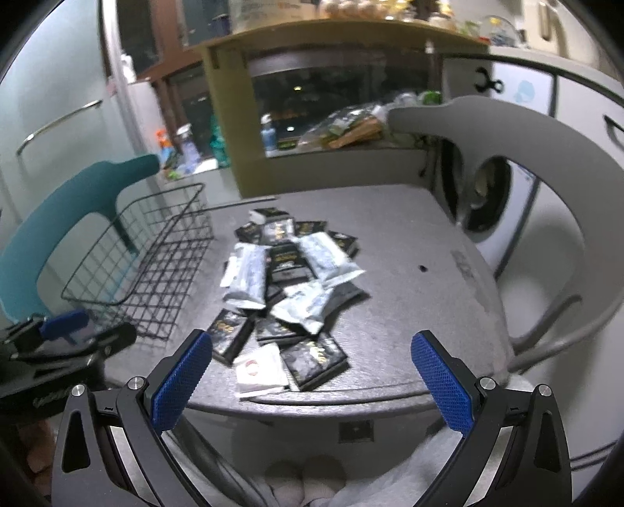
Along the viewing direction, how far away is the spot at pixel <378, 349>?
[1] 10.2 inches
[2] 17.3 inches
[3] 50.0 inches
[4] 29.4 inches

1

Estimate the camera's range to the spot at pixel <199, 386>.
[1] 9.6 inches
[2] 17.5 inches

1

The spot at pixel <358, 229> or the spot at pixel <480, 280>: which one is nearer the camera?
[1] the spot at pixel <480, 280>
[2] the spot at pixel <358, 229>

1

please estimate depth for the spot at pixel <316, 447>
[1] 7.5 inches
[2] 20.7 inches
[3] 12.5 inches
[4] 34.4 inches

2

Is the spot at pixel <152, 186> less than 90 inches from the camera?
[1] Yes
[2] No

1

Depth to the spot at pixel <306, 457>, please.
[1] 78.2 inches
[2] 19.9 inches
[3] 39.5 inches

2

